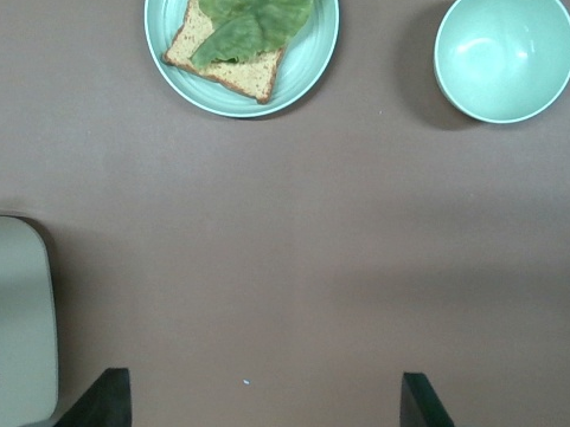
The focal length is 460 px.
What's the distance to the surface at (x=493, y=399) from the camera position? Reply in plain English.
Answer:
In this image, the depth of the surface at (x=493, y=399) is roughly 52.2 cm.
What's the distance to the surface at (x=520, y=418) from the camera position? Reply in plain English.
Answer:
In this image, the depth of the surface at (x=520, y=418) is roughly 52.3 cm.
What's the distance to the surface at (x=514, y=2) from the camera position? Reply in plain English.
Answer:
In this image, the depth of the surface at (x=514, y=2) is roughly 44.8 cm.
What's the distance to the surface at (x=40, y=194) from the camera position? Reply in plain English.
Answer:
In this image, the depth of the surface at (x=40, y=194) is roughly 52.1 cm.
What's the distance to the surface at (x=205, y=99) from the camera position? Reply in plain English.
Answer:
In this image, the depth of the surface at (x=205, y=99) is roughly 49.1 cm.
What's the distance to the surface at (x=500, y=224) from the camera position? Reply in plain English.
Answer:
In this image, the depth of the surface at (x=500, y=224) is roughly 50.3 cm.
